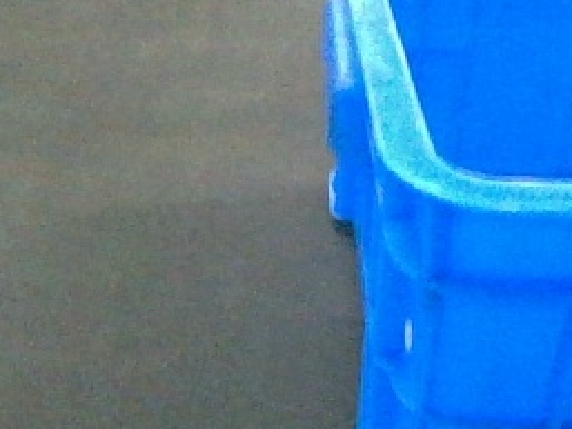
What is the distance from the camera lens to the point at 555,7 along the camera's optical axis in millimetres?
503

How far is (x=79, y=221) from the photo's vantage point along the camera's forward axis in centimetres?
53.1

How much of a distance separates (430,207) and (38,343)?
27.0cm

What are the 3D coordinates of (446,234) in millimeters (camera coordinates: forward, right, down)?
(220, 39, 5)

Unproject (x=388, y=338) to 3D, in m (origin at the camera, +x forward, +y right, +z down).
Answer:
(0.271, 0.031, 0.038)

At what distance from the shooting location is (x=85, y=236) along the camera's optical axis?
51.7 centimetres

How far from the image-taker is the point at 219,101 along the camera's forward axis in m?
0.70

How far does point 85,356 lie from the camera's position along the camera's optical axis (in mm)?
421

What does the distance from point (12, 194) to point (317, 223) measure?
192 millimetres

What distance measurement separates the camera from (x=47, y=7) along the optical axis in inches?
35.25

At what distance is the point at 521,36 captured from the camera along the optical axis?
0.51 m

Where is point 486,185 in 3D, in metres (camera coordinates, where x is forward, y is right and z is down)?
(0.218, 0.048, -0.007)

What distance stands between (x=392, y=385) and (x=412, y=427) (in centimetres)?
1.4

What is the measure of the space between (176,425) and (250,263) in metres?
0.13

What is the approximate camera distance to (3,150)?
0.62 metres

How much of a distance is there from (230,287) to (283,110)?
24.6 centimetres

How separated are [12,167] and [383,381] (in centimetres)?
38.7

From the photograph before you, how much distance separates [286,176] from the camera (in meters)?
0.58

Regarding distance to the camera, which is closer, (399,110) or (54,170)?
(399,110)
